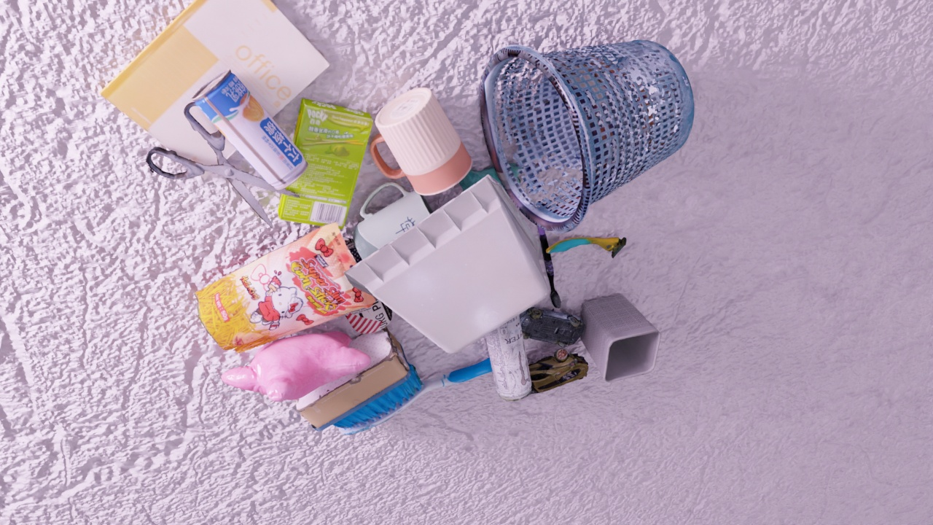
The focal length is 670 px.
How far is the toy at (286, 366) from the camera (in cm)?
92.0
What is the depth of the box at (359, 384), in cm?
99.0
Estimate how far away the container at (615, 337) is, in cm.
108.7
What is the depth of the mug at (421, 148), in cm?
82.9
